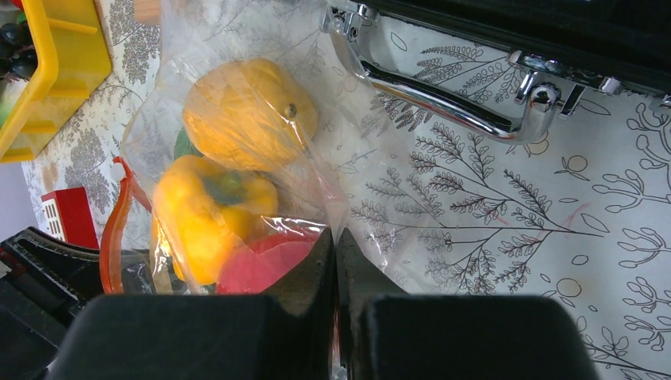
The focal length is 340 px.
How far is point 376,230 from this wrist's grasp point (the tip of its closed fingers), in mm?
57

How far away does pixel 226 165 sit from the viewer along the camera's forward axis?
7.56 inches

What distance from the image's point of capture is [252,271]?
175 millimetres

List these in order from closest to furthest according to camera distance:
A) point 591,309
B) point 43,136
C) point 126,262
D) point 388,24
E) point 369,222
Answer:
point 591,309 < point 388,24 < point 369,222 < point 126,262 < point 43,136

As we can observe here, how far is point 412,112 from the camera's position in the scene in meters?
0.177

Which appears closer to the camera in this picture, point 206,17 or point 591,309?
point 591,309

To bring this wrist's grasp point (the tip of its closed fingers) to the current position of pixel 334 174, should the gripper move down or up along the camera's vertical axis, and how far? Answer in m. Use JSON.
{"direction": "up", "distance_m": 0.030}

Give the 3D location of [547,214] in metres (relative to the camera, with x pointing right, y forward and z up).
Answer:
(0.092, 0.150, -0.009)

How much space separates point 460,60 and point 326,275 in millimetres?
123

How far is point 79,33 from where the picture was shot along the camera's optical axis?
324mm

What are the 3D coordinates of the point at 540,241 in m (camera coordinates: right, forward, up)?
(0.091, 0.153, -0.022)

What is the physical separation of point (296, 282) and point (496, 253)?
0.117 metres

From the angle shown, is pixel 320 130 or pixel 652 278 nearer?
pixel 652 278

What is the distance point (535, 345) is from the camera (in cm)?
3.1

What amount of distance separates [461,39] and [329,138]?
9.0 cm

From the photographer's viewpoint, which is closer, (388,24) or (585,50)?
(585,50)

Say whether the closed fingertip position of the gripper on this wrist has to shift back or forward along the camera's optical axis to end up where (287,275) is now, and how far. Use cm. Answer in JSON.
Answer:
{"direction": "back", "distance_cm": 5.6}

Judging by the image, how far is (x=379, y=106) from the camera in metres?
0.187

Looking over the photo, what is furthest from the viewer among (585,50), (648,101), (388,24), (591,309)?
(388,24)

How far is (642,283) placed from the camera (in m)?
0.135

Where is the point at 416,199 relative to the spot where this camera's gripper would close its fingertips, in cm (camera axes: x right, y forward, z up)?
(4.3, 3.5, 1.5)

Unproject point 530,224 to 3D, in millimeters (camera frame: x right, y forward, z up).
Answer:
(87, 154, -14)

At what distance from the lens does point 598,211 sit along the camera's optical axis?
139 mm

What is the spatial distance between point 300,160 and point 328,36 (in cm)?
7.4

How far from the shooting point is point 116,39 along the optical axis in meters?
0.337

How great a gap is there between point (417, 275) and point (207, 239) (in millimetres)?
118

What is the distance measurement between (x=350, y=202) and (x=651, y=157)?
138 mm
